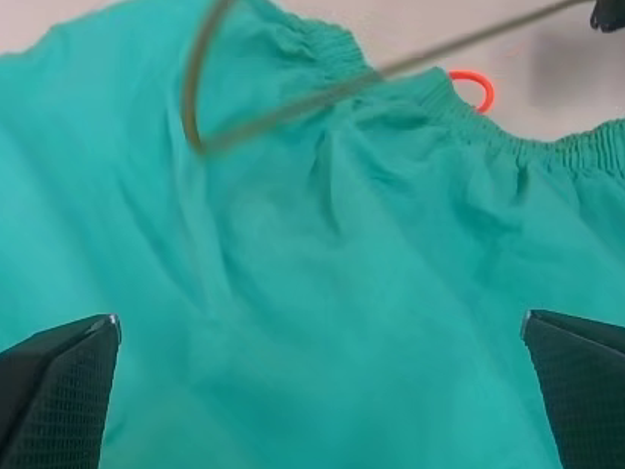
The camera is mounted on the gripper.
Who's closer to the camera, the spot at pixel column 572, row 404 or the spot at pixel column 308, row 398? the spot at pixel column 572, row 404
Is the spot at pixel column 378, row 333 less than 31 centimetres out from the lens? Write 1 for yes and 0 for no. 1
Would the spot at pixel column 407, row 270 be more than 8 centimetres from the camera in this shot? Write 1 for yes and 0 for no. 1
